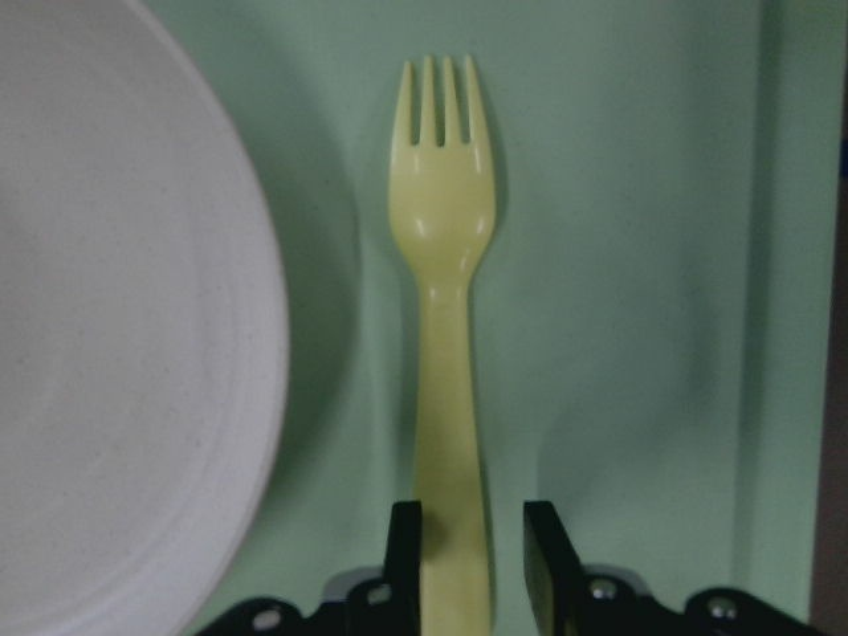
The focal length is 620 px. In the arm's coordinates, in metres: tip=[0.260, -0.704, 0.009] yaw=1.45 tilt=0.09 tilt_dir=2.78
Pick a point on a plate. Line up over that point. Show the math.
Plate: at (146, 337)
Going straight down, the gripper lands at: (472, 541)
Error right in the picture ~ -0.083 m
Error up in the picture ~ 0.056 m
Picture right, in the arm's axes = (cos(yaw), sin(yaw)) = (cos(1.45), sin(1.45)) = (0.121, 0.993)
Picture up, in the arm's axes = (-sin(yaw), cos(yaw)) = (-0.993, 0.121)
Move = error right * picture right + error up * picture up = -0.083 * (0.121, 0.993) + 0.056 * (-0.993, 0.121) = (-0.066, -0.076) m
Goal = tip + move = (0.260, -0.704) + (-0.066, -0.076) = (0.194, -0.780) m
Distance to move = sqrt((-0.066)**2 + (-0.076)**2) = 0.101 m
Already lined up (within 0.02 m)? 0.101 >= 0.02, so no
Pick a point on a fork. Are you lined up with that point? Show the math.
Fork: at (440, 178)
Going straight down, the gripper lands at: (472, 541)
Error right in the picture ~ -0.007 m
Error up in the picture ~ 0.093 m
Picture right, in the arm's axes = (cos(yaw), sin(yaw)) = (cos(1.45), sin(1.45)) = (0.121, 0.993)
Picture up, in the arm's axes = (-sin(yaw), cos(yaw)) = (-0.993, 0.121)
Move = error right * picture right + error up * picture up = -0.007 * (0.121, 0.993) + 0.093 * (-0.993, 0.121) = (-0.093, 0.004) m
Goal = tip + move = (0.260, -0.704) + (-0.093, 0.004) = (0.167, -0.700) m
Distance to move = sqrt((-0.093)**2 + 0.004**2) = 0.093 m
Lined up (within 0.02 m)? 0.093 >= 0.02, so no
